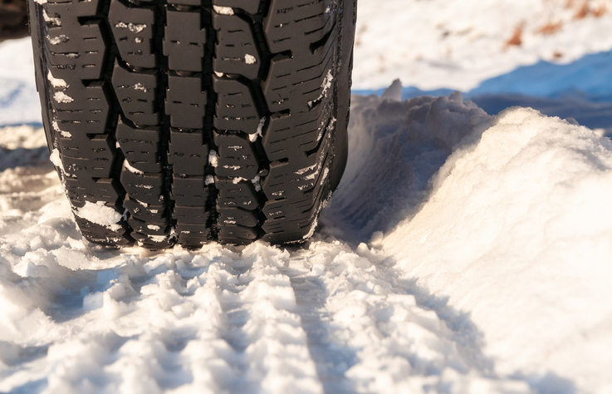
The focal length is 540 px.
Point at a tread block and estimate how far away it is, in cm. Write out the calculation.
Location: (297, 173)
Opposite edges: (266, 193), (328, 154)
Apparent size = √((328 - 266)² + (193 - 154)²) = 73 px
True size ≈ 5.0 cm
Distance = focal length · true size / apparent size = 540 · 5.0 / 73 = 37.0 cm
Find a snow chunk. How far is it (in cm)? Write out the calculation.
Location: (100, 214)
Opposite edges: (76, 208), (119, 221)
Apparent size = √((119 - 76)² + (221 - 208)²) = 45 px
True size ≈ 3.2 cm
Distance = focal length · true size / apparent size = 540 · 3.2 / 45 = 38.4 cm
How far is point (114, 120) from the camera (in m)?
0.338
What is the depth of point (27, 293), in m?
0.311
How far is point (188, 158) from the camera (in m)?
0.350
